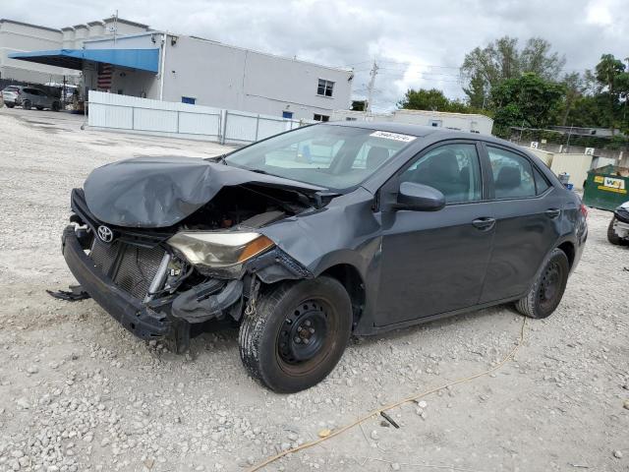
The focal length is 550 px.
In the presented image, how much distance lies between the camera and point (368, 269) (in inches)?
135

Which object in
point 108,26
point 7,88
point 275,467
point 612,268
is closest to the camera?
point 275,467

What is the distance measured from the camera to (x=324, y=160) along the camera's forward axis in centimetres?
407

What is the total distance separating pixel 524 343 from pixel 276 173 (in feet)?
8.45

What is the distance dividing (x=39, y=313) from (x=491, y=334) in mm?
3637

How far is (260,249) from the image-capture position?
117 inches

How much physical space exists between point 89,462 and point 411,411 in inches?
73.4

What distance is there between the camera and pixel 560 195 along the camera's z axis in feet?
16.8

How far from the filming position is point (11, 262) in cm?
498

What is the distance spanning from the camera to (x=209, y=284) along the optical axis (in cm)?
297

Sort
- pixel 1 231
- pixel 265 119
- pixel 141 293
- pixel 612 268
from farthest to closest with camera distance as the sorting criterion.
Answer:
pixel 265 119
pixel 612 268
pixel 1 231
pixel 141 293

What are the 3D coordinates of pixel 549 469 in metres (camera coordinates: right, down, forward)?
(1.30, 1.29, 3.04)

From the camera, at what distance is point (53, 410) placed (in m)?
2.93

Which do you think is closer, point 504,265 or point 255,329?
point 255,329

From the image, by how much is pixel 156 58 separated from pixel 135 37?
10.8 feet

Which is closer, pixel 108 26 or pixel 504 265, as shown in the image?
pixel 504 265

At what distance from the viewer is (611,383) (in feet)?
13.6

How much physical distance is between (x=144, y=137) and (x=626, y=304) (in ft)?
74.7

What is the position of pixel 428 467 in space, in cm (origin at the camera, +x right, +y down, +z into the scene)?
(60, 123, 292)

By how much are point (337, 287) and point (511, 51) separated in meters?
63.0

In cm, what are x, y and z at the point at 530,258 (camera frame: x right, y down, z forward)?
(186, 19, 473)

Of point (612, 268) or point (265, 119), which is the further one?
point (265, 119)

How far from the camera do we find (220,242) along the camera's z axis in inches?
117
